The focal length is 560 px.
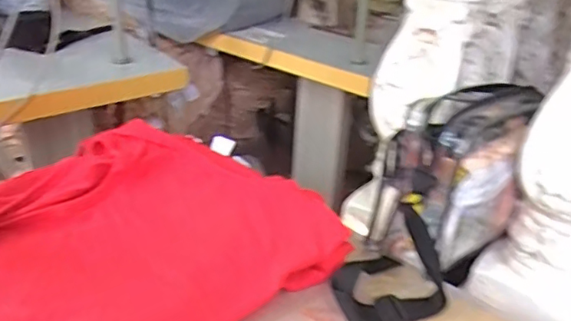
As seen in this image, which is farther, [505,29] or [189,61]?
[189,61]

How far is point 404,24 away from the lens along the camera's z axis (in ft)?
2.28

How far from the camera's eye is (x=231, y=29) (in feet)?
3.84

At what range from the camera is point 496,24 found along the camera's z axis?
0.78 m

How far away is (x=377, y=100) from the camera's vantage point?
0.73 metres

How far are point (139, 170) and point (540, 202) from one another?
49.0cm

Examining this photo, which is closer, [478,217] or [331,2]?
[478,217]

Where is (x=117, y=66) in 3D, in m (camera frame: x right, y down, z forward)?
(-0.277, -0.155, 0.913)

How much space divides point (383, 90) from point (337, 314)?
299 millimetres

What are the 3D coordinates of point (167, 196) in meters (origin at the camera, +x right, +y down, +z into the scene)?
(-0.145, 0.045, 0.684)

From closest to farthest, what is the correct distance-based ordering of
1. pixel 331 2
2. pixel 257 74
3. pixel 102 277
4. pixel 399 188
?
pixel 102 277 → pixel 399 188 → pixel 331 2 → pixel 257 74

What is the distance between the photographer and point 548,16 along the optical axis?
89.4cm

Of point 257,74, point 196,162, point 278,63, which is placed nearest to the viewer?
point 196,162

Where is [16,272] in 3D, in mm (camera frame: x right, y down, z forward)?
(-274, 114, 566)

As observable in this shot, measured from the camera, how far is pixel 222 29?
1155 millimetres

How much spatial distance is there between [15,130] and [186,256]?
0.97m

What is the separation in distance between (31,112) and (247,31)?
0.53m

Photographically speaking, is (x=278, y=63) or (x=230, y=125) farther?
(x=230, y=125)

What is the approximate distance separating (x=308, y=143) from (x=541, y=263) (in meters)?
0.65

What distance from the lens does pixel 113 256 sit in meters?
0.60

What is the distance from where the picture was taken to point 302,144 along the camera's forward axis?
125.4 centimetres

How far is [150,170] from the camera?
0.74 meters

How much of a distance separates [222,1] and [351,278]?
2.344ft
